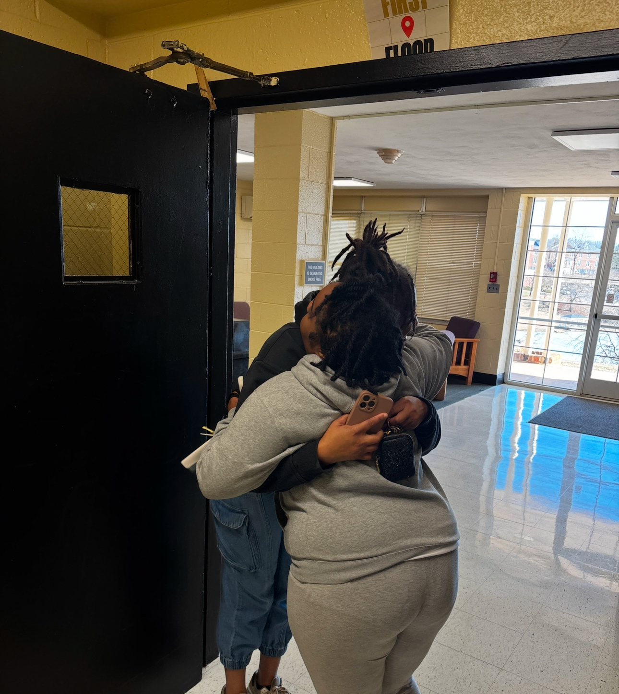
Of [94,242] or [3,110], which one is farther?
[94,242]

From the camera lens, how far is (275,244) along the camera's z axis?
3.51 metres

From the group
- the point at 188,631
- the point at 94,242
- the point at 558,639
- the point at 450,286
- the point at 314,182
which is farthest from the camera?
the point at 450,286

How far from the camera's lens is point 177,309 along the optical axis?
1539 millimetres

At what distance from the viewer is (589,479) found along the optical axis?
3.94 meters

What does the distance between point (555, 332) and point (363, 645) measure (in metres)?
6.90

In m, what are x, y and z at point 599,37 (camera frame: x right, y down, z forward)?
(0.58, -0.62, 1.03)

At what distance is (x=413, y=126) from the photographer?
3.73 metres

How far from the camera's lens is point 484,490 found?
3.62 meters

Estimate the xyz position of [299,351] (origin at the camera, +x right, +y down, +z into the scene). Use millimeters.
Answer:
(-23, 10, 1180)

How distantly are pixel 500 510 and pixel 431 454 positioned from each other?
3.39 ft

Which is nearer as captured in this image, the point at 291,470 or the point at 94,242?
the point at 291,470

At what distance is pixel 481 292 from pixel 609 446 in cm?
289

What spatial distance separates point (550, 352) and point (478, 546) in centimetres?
498

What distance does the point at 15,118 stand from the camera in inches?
43.1

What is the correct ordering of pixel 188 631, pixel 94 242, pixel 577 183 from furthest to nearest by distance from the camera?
pixel 577 183 > pixel 188 631 > pixel 94 242

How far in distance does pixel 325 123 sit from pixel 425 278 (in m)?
4.63

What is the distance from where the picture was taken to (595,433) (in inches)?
203

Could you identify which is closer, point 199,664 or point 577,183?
point 199,664

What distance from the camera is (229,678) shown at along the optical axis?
4.99 ft

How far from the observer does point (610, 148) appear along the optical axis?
408 cm

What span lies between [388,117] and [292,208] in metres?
0.92

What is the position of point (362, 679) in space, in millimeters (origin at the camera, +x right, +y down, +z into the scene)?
(110, 692, 1072)
